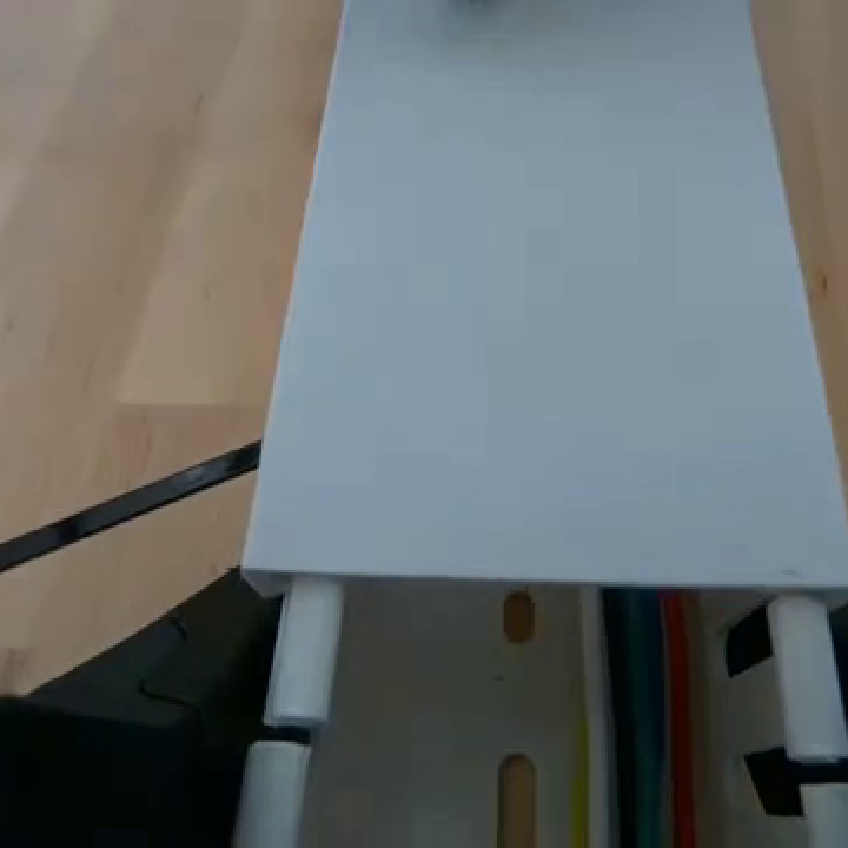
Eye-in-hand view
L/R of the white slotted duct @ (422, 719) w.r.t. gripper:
left
